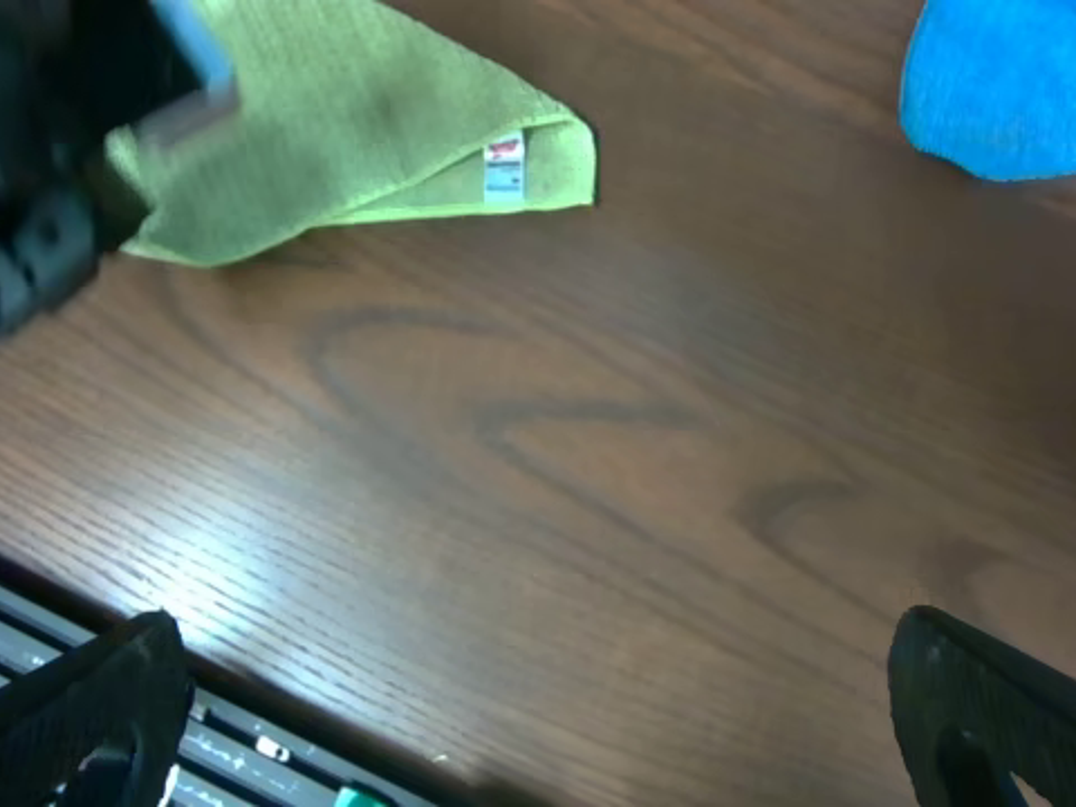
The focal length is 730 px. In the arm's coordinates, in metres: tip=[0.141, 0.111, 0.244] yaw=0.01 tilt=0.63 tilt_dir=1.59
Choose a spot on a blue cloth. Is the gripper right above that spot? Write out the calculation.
Blue cloth: pixel (1034, 108)
Going straight down, the gripper lands at: (533, 583)
Gap right in the image ≈ 0.260 m
Gap up in the image ≈ 0.243 m
Image right, in the arm's axes = (cos(yaw), sin(yaw)) = (cos(0.01), sin(0.01)) = (1.000, 0.010)
Image up, in the arm's axes = (-sin(yaw), cos(yaw)) = (-0.010, 1.000)
Move = gap right × image right + gap up × image up = 0.260 × (1.000, 0.010) + 0.243 × (-0.010, 1.000) = (0.258, 0.246) m
Goal = tip + move = (0.141, 0.111) + (0.258, 0.246) = (0.399, 0.357) m
Length of the move = √(0.258² + 0.246²) = 0.356 m
Lined up (within 0.02 m)? 0.356 ≥ 0.02, so no
